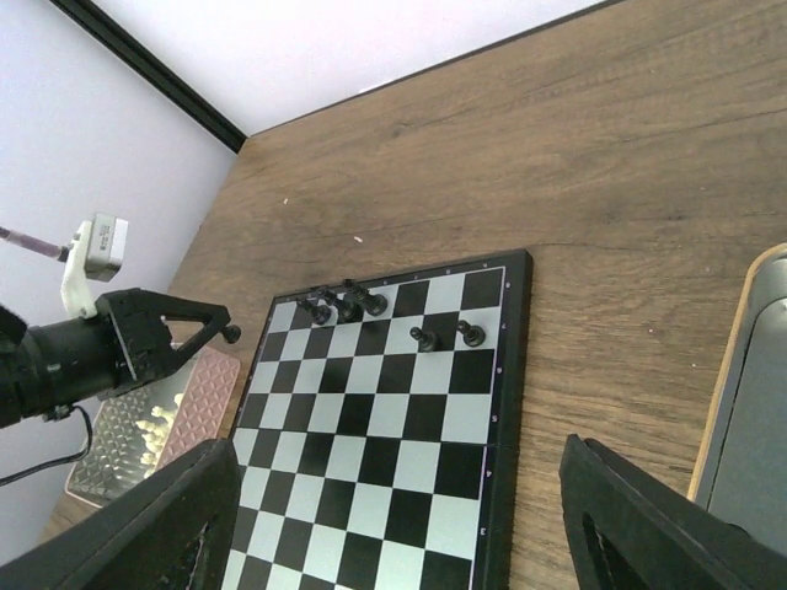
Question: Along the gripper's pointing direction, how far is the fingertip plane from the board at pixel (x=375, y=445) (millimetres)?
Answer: Around 192 millimetres forward.

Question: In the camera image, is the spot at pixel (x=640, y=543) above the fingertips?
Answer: No.

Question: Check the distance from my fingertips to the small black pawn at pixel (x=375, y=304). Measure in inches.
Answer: My estimate: 12.0 inches.

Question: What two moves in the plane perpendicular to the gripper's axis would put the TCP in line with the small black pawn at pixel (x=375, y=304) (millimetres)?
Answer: It's 18 millimetres left and 104 millimetres down.

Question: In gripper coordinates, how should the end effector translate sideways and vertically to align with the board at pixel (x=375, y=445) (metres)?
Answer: Go 0.015 metres left and 0.171 metres down.

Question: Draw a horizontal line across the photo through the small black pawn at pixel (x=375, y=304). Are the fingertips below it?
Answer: Yes.

